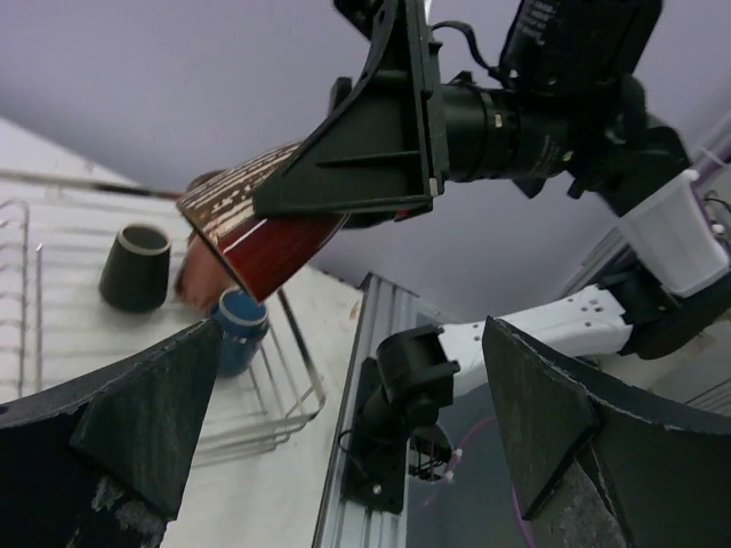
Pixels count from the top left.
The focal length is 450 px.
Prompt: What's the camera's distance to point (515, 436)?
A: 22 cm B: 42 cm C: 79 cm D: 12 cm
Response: D

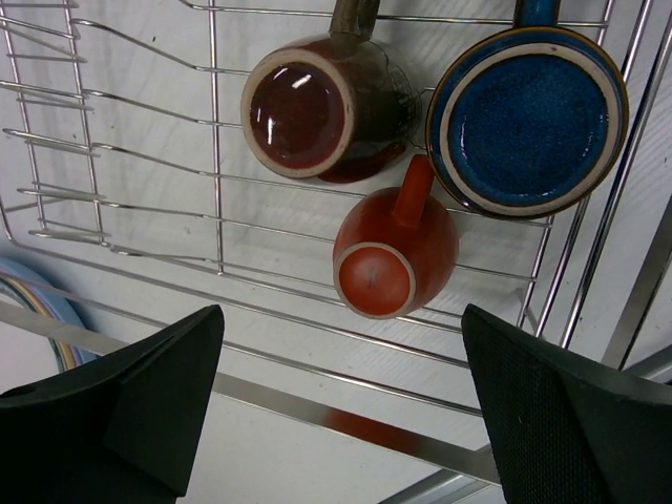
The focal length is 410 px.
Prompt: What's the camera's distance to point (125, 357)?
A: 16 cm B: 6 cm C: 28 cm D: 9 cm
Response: D

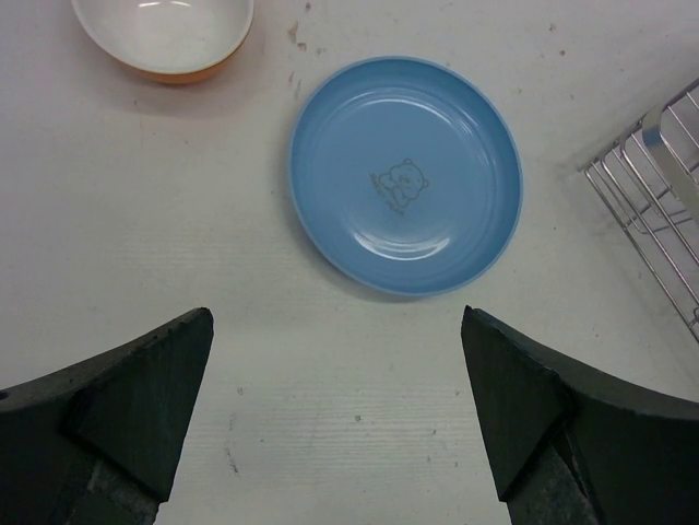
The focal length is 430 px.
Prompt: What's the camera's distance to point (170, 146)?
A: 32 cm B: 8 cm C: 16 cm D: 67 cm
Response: A

